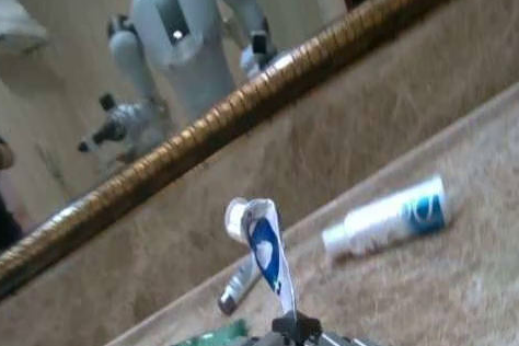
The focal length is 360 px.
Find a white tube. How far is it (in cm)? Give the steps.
Location: (416, 210)
Opposite edges: (325, 249), (446, 199)
Span in pixels = √((446 - 325)² + (249 - 199)²) = 131 px
Actual span ≈ 13.6 cm
Distance from the camera = focal length · actual span / span in pixels = 360 · 13.6 / 131 = 37.4 cm
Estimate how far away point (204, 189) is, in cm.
53.6
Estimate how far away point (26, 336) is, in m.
0.584
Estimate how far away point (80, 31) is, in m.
2.351
